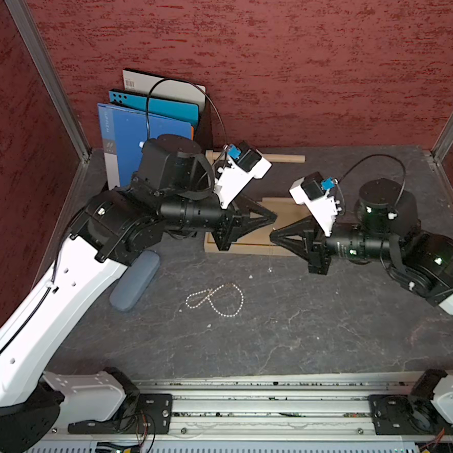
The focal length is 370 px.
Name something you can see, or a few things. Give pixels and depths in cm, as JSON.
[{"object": "pearl necklace", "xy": [227, 301], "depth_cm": 91.2}]
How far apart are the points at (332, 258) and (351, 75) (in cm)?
65.7
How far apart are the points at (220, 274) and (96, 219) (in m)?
0.575
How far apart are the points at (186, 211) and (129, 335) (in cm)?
51.3
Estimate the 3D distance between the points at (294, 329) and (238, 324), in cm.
13.2
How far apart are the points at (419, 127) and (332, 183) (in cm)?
81.1
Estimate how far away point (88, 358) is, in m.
0.828
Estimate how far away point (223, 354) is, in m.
0.833
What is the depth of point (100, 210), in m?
0.429
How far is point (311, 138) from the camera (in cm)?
123.8
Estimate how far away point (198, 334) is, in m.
0.858
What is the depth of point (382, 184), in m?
0.516
